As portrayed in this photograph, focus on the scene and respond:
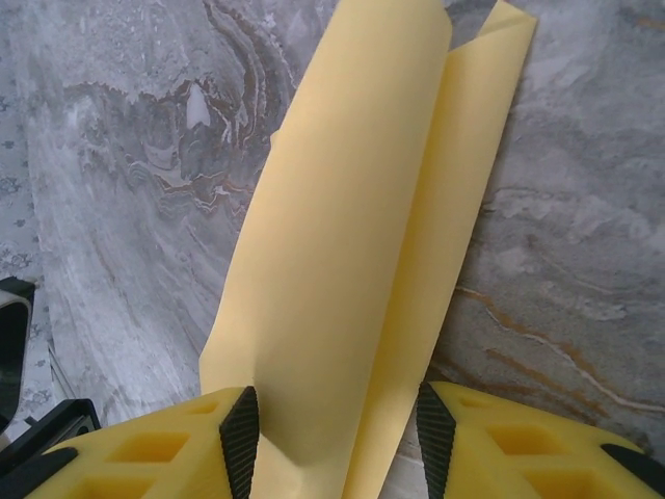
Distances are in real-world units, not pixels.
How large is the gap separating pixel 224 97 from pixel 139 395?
0.777ft

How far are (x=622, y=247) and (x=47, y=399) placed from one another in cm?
84.6

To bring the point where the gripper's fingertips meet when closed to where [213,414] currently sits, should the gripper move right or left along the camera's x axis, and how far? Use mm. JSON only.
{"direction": "left", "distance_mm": 24}

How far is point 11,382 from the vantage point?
0.366 feet

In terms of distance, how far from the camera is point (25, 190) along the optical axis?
612 millimetres

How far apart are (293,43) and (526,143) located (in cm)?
7.6

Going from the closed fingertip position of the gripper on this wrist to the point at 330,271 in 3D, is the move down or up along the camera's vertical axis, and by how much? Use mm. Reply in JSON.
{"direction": "up", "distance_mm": 30}

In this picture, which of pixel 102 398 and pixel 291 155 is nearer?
pixel 291 155

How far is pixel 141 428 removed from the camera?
71mm

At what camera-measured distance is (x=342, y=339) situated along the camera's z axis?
0.307 ft

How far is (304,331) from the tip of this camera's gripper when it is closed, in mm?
18

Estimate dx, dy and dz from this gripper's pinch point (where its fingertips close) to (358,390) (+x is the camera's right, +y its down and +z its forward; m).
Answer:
(0.005, -0.002, 0.003)

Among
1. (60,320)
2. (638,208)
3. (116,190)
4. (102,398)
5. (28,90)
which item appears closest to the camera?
(638,208)

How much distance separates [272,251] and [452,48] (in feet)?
0.199

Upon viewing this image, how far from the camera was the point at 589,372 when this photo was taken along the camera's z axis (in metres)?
0.071

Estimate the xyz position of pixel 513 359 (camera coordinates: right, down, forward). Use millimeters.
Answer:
(36, 22, 81)

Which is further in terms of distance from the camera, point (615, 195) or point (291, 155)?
point (291, 155)

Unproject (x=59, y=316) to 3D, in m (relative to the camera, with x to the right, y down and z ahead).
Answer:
(-0.357, 0.087, 0.523)

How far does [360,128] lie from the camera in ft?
0.283

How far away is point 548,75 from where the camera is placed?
0.070 meters

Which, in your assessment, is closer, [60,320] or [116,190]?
[116,190]

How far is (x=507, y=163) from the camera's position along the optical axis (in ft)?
0.253

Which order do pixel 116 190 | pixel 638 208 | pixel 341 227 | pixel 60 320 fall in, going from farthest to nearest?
pixel 60 320 > pixel 116 190 > pixel 341 227 > pixel 638 208

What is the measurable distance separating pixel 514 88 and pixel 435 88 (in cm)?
1.4

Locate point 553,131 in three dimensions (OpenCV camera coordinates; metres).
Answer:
(0.038, -0.021, 0.070)

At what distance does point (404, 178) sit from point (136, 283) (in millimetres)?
228

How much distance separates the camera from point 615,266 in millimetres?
66
